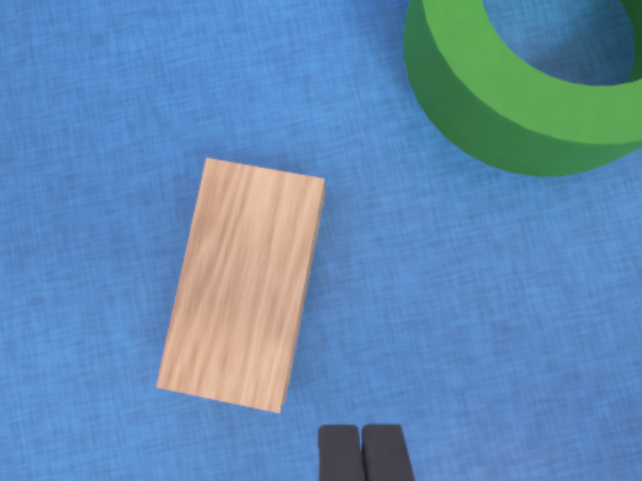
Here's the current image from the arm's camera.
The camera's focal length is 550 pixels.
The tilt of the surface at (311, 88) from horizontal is 0°.
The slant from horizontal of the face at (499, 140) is 90°.
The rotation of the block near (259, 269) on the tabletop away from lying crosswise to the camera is 79°.
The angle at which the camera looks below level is 84°.
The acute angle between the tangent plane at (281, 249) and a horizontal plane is 0°.
